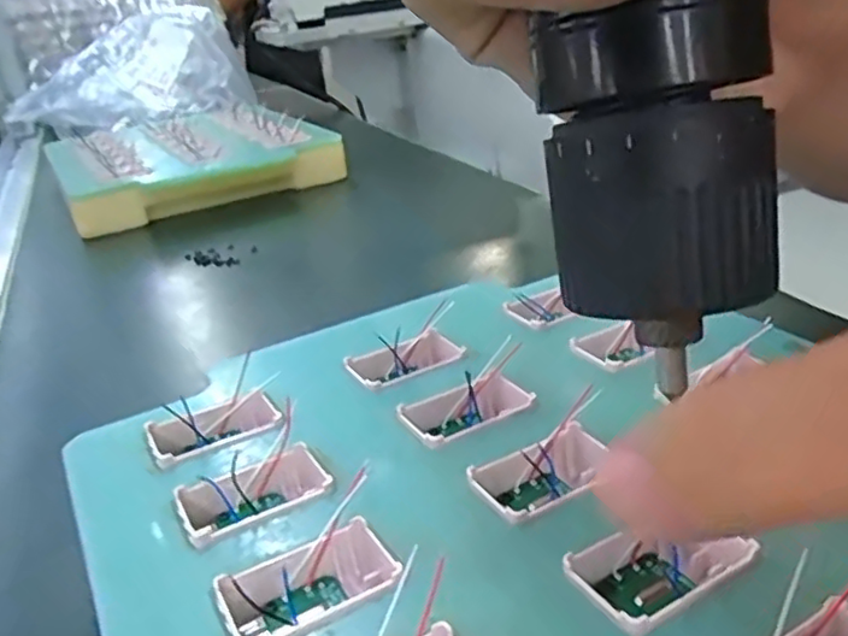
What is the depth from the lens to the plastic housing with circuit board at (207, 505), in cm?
16.3
